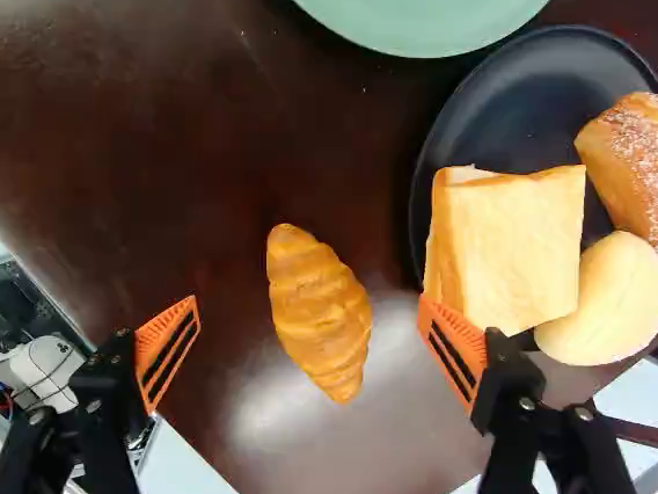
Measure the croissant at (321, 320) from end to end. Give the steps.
Real span ≈ 12.2 cm
Opposite edges: (309, 235), (334, 400)
Span in the image = √((334 − 309)² + (400 − 235)²) = 167 px
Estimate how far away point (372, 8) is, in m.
0.171
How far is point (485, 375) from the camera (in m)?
0.111
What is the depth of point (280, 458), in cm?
24.3
